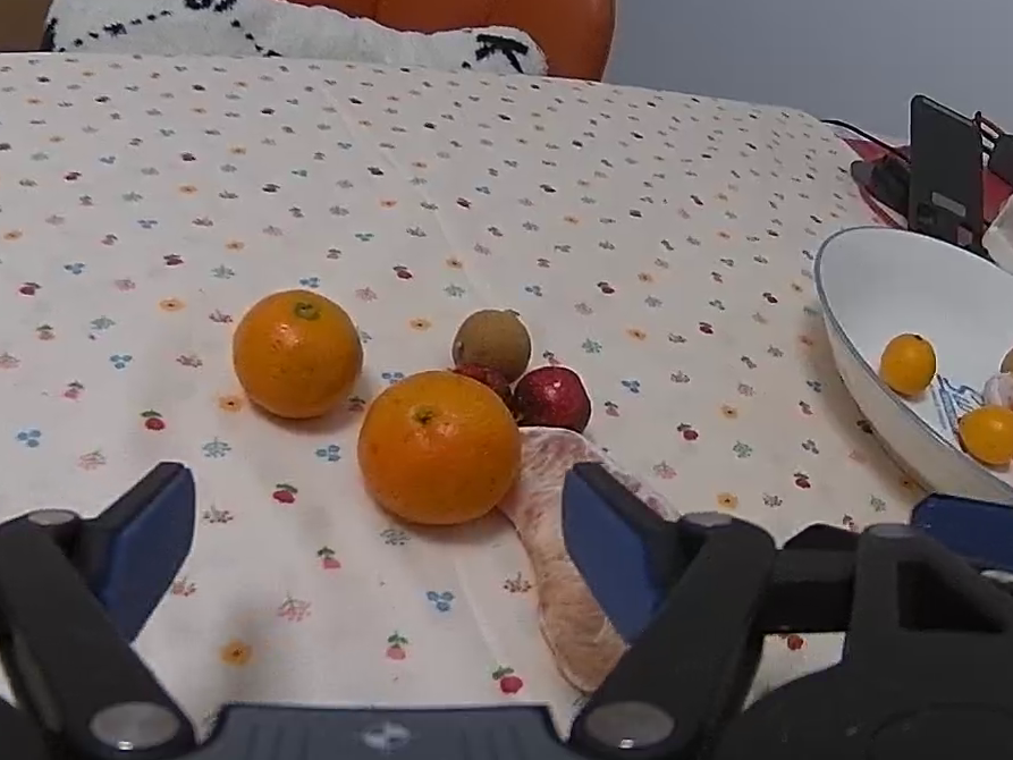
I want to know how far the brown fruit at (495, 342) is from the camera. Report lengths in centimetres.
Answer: 26.7 centimetres
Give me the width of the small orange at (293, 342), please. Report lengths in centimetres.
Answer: 3.8 centimetres
